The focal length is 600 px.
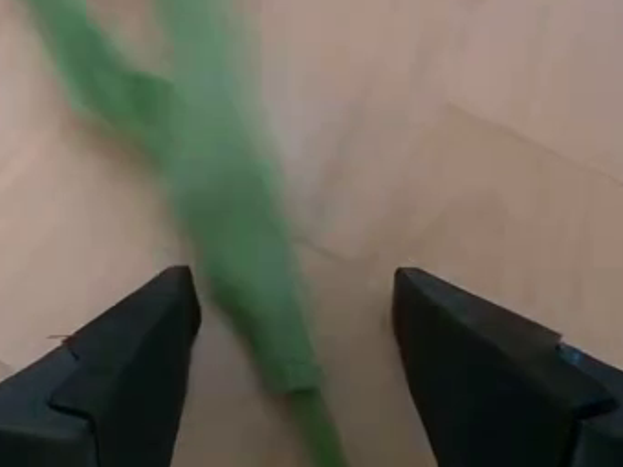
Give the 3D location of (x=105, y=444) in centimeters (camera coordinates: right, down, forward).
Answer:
(-2.1, 2.2, 6.0)

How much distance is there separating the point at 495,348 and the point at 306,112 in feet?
0.211

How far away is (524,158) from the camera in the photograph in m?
0.125

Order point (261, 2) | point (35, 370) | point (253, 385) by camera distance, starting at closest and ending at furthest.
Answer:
point (35, 370) < point (253, 385) < point (261, 2)

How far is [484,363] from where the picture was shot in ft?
0.255

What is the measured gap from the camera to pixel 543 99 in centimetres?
13.1

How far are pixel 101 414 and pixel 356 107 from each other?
84 millimetres

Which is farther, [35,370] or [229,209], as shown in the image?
[229,209]

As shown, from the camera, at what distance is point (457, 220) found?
0.388 ft

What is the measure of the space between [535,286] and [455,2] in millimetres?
66

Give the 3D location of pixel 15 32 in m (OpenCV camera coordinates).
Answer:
(-0.064, -0.044, 0.119)

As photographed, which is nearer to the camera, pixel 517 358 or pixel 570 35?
pixel 517 358

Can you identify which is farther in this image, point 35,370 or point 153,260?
point 153,260

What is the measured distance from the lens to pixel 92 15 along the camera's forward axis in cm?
12.3

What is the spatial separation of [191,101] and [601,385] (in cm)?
8.7

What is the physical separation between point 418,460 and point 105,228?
6.8cm

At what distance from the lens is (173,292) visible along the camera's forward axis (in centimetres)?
9.2

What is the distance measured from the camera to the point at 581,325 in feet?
0.376

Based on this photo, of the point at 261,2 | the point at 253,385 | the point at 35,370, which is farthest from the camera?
the point at 261,2

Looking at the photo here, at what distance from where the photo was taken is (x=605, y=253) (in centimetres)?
12.0

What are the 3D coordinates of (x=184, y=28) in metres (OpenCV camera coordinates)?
(-0.028, -0.045, 0.125)

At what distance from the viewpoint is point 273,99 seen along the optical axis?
12.2 centimetres

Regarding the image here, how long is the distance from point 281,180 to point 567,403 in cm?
6.6
